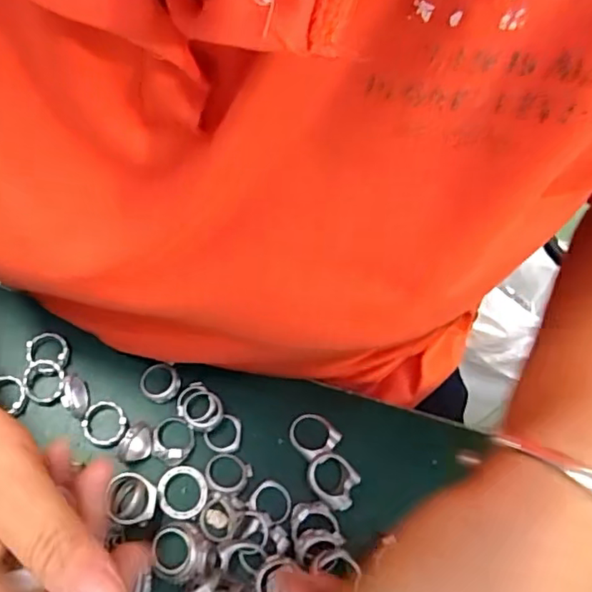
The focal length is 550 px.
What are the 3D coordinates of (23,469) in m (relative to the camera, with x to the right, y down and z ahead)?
(-0.091, 0.058, 0.172)

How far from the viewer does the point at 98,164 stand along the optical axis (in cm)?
18.2

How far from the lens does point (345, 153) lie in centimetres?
16.6

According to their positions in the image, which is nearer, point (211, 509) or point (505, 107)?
point (505, 107)

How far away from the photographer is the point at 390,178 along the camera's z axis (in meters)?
0.167

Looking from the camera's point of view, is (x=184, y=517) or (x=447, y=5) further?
(x=184, y=517)

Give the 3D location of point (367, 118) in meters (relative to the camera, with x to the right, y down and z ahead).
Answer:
(0.018, -0.050, 0.158)

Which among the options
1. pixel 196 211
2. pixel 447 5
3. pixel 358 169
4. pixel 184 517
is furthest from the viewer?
pixel 184 517

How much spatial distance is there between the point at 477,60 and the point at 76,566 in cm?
18.4

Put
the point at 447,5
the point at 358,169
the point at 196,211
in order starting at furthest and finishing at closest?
the point at 196,211 → the point at 358,169 → the point at 447,5

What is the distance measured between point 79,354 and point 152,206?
0.499 feet

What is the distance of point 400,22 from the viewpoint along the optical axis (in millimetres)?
141

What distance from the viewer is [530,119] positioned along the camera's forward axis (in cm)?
14.6

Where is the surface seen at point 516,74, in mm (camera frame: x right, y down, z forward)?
(51, -54, 143)

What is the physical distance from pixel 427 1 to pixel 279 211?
72 millimetres

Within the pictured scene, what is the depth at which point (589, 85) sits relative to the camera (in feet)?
0.449

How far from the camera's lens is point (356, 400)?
0.327 meters

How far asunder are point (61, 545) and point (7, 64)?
0.155m

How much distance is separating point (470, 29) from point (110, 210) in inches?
4.95

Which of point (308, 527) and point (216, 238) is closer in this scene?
point (216, 238)

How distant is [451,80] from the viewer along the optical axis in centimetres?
14.5

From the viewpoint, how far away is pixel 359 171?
0.553 ft
